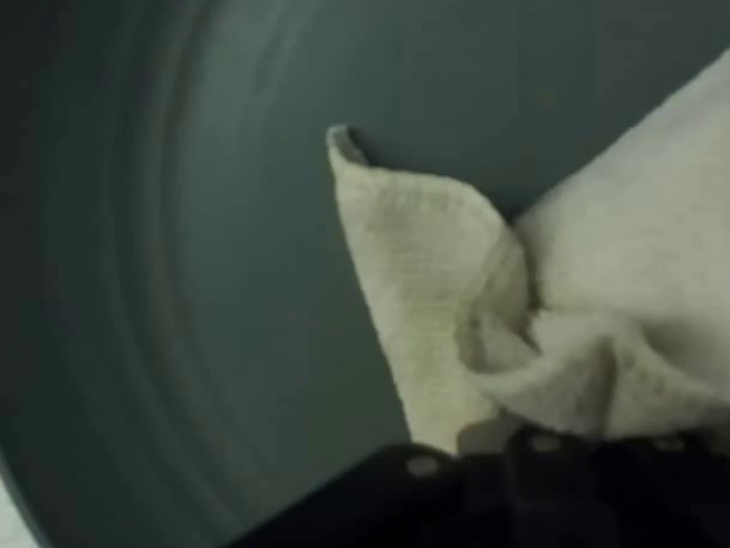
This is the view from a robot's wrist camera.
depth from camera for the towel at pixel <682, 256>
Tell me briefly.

The z-distance from the camera to the towel at pixel <682, 256> is 5.5 inches.

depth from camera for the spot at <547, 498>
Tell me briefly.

The z-distance from the camera to the spot at <547, 498> is 4.2 inches.

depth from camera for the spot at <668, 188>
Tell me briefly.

The z-distance from the camera to the spot at <668, 188> is 5.6 inches.

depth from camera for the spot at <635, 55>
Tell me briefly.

The z-distance from the camera to the spot at <635, 55> is 7.1 inches.

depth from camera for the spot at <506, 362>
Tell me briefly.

The z-distance from the camera to the spot at <506, 362> is 6.1 inches.

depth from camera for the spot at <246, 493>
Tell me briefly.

The z-distance from the camera to the spot at <246, 493> is 8.0 inches.

